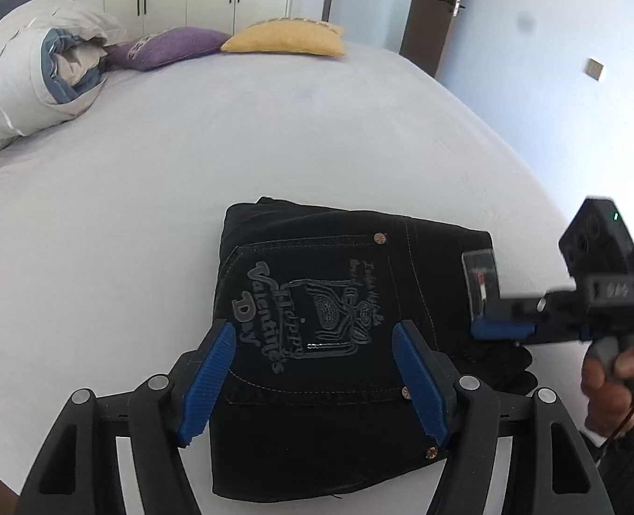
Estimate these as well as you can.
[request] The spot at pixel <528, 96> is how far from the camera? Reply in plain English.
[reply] Roughly 110.0 cm from the viewpoint.
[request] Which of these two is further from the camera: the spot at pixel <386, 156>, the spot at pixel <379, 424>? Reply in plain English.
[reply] The spot at pixel <386, 156>, it's more distant.
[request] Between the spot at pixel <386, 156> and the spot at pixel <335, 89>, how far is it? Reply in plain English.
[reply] approx 27.4 cm
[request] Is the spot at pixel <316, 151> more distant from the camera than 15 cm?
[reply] Yep
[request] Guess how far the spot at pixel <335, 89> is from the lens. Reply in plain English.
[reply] 54.5 cm.
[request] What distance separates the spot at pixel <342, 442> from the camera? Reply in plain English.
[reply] I'd say 14.5 cm.
